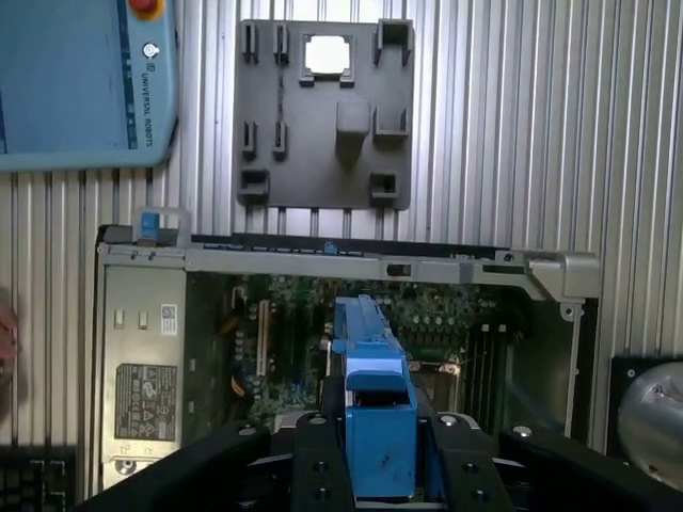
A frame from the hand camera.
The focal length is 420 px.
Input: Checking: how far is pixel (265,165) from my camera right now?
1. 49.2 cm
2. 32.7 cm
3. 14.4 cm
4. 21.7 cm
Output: 1.
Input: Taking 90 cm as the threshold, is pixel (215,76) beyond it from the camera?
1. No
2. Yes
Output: 1.
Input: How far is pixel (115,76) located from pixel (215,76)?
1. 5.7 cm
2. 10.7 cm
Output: 2.
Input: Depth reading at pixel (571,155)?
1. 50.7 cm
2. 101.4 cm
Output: 1.
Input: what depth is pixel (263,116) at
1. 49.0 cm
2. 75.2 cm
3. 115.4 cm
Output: 1.
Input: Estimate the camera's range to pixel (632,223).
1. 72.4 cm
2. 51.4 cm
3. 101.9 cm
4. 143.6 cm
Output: 2.
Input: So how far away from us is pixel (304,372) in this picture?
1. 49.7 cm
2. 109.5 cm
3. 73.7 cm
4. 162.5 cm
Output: 1.
